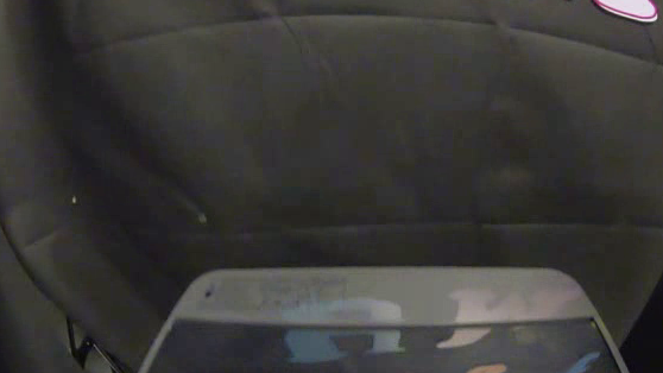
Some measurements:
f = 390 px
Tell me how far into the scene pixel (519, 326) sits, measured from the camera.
It's about 25.1cm away.
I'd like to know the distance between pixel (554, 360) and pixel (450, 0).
Looks like 53.6cm.
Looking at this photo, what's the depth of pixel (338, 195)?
Approximately 61.5cm.
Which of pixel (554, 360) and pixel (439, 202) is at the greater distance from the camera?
Pixel (439, 202) sits farther back.
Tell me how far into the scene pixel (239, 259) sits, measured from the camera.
Pixel (239, 259) sits about 66.9cm away.
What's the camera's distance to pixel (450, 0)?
Depth: 49.3cm.
